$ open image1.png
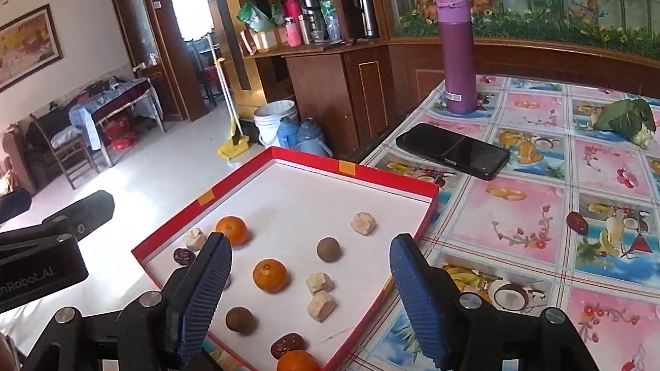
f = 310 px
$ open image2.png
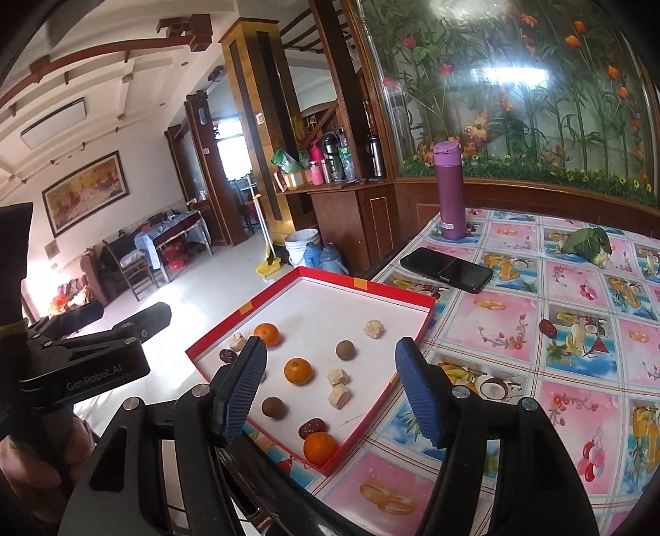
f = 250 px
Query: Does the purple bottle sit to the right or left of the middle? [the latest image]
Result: right
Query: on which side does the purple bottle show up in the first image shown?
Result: right
